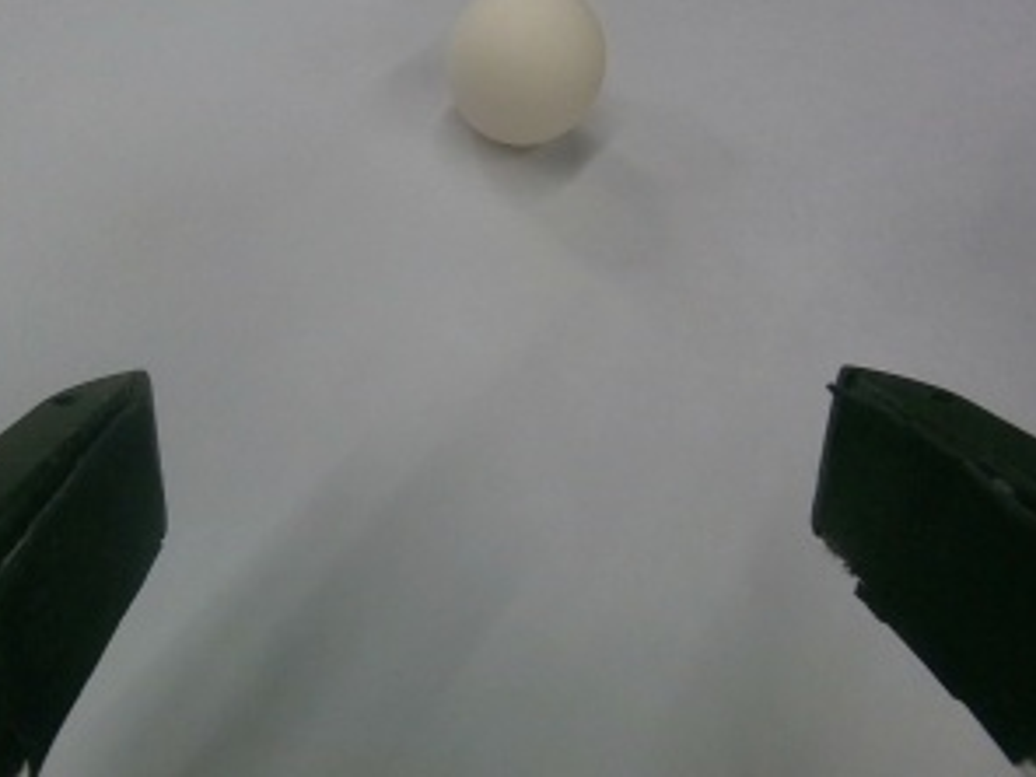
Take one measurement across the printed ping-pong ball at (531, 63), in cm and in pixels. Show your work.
Physical size ≈ 3.7 cm
Opposite edges: (449, 63), (603, 63)
Apparent size = 603 - 449 = 154 px
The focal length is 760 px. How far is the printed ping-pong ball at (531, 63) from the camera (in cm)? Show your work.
Depth = focal length · physical size / apparent size = 760 · 3.7 / 154 = 18.3 cm
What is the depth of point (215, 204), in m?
0.179
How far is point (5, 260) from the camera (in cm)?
16.2
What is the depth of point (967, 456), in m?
0.065
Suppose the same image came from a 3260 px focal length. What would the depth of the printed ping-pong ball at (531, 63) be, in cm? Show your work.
Depth = focal length · physical size / apparent size = 3260 · 3.7 / 154 = 78.3 cm
